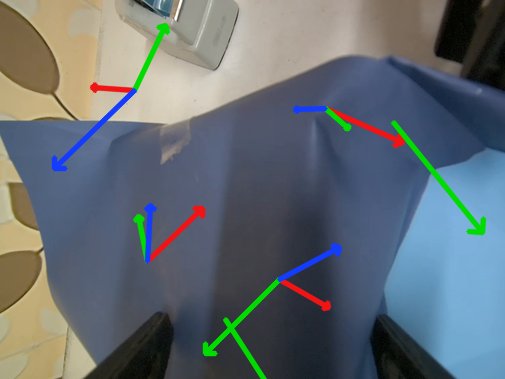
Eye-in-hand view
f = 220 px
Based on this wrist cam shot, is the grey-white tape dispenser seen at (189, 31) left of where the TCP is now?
Yes.
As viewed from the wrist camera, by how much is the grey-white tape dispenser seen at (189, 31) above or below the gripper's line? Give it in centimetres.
Up 12.0 cm.
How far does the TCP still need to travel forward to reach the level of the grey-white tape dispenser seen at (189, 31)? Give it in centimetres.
Approx. 14.7 cm.
